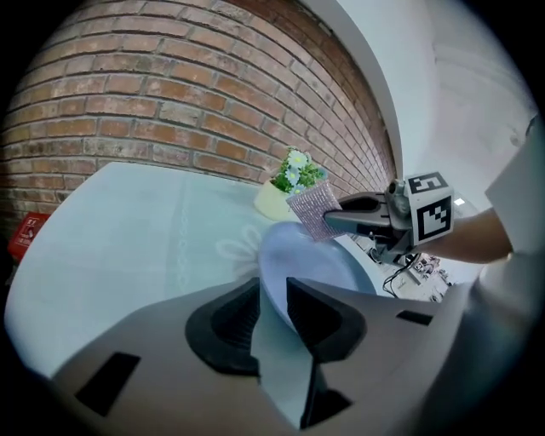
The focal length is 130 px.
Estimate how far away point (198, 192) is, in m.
0.278
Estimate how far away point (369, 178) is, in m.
0.929
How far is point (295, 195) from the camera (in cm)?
21.2
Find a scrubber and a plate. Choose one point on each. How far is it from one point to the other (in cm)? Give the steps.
Scrubber: pixel (313, 209), depth ~ 21.1 cm
Plate: pixel (310, 268), depth ~ 23.0 cm
Offset in the image plane ~ 11.2 cm
Depth offset = 23.0 - 21.1 = 1.9 cm
Total distance = sqrt(offset in the image plane**2 + depth offset**2) = sqrt(11.2**2 + 1.9**2) = 11.4 cm
